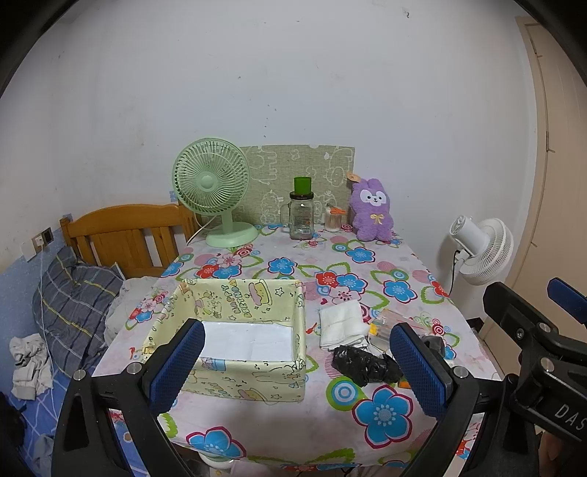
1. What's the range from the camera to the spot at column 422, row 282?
485 millimetres from the camera.
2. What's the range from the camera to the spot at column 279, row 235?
724 millimetres from the camera.
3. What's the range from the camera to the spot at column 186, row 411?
226 millimetres from the camera.
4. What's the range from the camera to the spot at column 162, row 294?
454 millimetres from the camera.
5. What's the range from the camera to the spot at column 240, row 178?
544 millimetres from the camera.
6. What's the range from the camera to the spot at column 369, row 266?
551 millimetres from the camera.
